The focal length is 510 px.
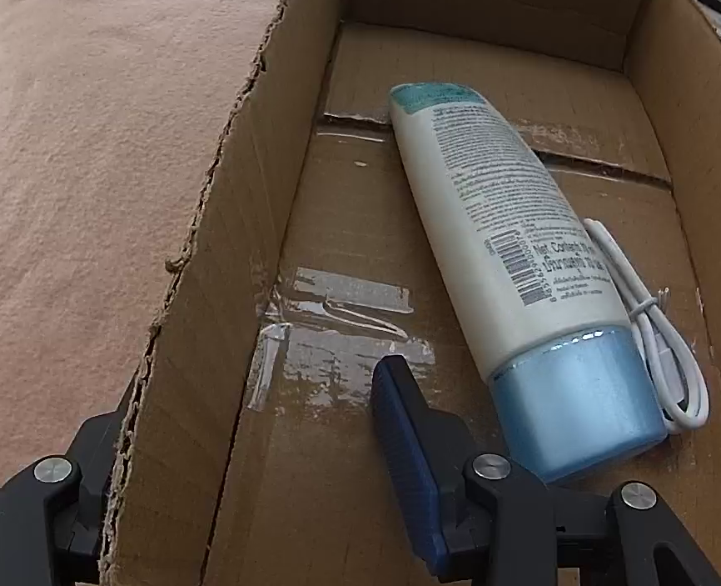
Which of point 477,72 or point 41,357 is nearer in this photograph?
point 41,357

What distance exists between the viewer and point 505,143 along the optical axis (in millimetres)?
151

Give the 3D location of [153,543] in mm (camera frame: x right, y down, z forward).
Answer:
(-32, 43, 73)

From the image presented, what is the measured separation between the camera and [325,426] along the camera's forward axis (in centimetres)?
12.8

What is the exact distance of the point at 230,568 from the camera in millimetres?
107

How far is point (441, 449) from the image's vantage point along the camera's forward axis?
0.298 feet

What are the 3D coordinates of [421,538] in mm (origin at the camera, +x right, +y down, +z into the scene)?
(12, 42, 80)

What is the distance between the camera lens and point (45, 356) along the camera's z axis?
0.434 feet

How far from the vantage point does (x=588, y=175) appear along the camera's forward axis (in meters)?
0.184

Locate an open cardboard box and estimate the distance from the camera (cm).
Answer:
(201,257), 8.6 cm

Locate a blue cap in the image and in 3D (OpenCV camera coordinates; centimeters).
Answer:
[579, 402], at (4.9, 2.5, 10.4)

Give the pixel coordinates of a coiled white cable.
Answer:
(658, 341)

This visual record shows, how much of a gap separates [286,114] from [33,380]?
109 mm

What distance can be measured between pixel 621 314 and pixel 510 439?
0.042 m

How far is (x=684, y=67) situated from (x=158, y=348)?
229 mm

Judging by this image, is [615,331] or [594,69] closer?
[615,331]

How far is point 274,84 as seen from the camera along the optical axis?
0.399ft

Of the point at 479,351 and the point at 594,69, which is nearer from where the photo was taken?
the point at 479,351

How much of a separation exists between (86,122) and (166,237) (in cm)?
7.7

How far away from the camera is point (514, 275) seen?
0.120m
